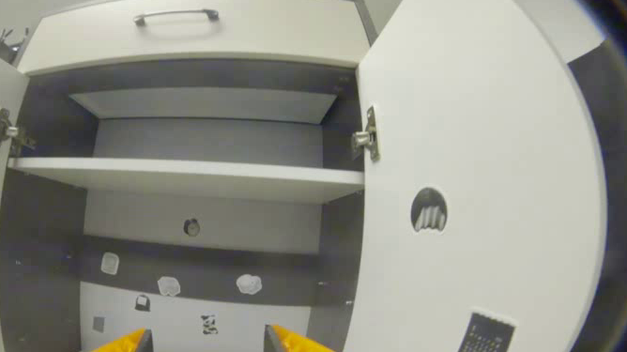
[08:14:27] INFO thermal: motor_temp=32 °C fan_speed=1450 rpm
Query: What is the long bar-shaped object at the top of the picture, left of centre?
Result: A metal drawer handle
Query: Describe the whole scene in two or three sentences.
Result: A white cabinet stands open, showing a dark and light interior with one shelf across it and nothing resting on that shelf. Several small stickers or cutout-like pictures are on the lower back of the cabinet and on the open right door. Orange-tipped gripper fingers poke in at the bottom edge.
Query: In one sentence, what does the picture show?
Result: It shows an open white cabinet with a mostly bare interior and small sticker-like patches, seen from a camera by a gripper.
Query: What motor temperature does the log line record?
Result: 32 °C
Query: which one is more distant pixel x=367, y=320 or pixel x=65, y=202
Result: pixel x=65, y=202
Query: What's the extra depth of pixel x=327, y=111 beyond the dark handle at x=177, y=15? (in inches) Leave out the unit.
Result: 8.3
